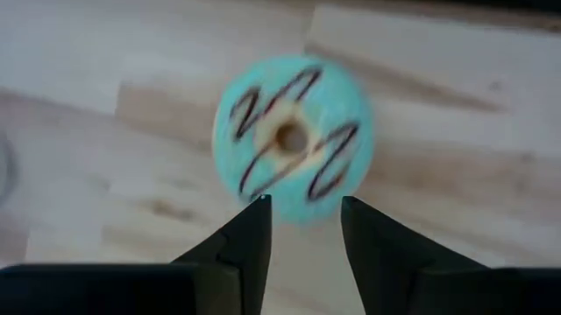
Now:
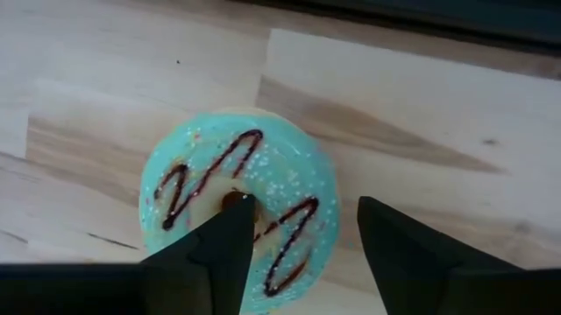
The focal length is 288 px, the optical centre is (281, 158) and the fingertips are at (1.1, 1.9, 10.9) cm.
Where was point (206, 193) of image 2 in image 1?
[272, 114]
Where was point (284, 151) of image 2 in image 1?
[337, 85]
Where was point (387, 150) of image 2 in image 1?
[409, 97]
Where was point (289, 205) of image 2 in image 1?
[336, 126]
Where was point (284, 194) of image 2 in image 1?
[333, 118]
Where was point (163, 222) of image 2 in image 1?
[234, 136]
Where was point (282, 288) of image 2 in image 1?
[323, 194]
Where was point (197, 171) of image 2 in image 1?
[268, 94]
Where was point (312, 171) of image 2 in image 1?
[356, 100]
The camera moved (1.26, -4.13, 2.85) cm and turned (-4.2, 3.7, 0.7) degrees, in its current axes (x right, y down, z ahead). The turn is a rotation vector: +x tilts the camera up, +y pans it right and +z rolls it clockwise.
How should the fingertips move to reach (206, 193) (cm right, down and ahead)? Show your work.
Same point in image 1: (272, 114)
Lens distortion: small
Corrected for the turn = (272, 114) rotated by (4.2, -3.7, -0.7) degrees = (252, 92)
Disparity in y = 92 − 193 = -101 px
Pixels from centre = 92 − 158 = -66 px
Depth = (focal length × move down − pixels from centre × move ahead) / disparity = (288 × (-4.13) − (-66) × 2.85) / (-101) = (-1189.44 − (-188.1)) / (-101) = -1001.34 / (-101) = 9.9 cm
Right of the camera = (x − centre x) × depth / focal length = (206 − 281) × 9.9 / 288 = -2.6 cm
Down from the camera = (y − centre y) × depth / focal length = (193 − 158) × 9.9 / 288 = 1.2 cm
From the fingertips = (right, down, depth) − fingertips = (-2.6, 1.2, 9.9) − (1.1, 1.9, 10.9) = (-3.7, -0.7, -1.0) cm
Between the fingers? maybe
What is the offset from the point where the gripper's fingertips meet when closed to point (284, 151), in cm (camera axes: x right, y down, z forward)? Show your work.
Same point in image 1: (337, 85)
Lens distortion: small
Corrected for the turn = (337, 85) rotated by (4.2, -3.7, -0.7) degrees = (318, 62)
Disparity in y = 62 − 151 = -89 px
Pixels from centre = 62 − 158 = -96 px
Depth = (focal length × move down − pixels from centre × move ahead) / disparity = (288 × (-4.13) − (-96) × 2.85) / (-89) = (-1189.44 − (-273.6)) / (-89) = -915.84 / (-89) = 10.3 cm
Right of the camera = (x − centre x) × depth / focal length = (284 − 281) × 10.3 / 288 = 0.1 cm
Down from the camera = (y − centre y) × depth / focal length = (151 − 158) × 10.3 / 288 = -0.3 cm
From the fingertips = (right, down, depth) − fingertips = (0.1, -0.3, 10.3) − (1.1, 1.9, 10.9) = (-1.0, -2.2, -0.6) cm
Between the fingers? no
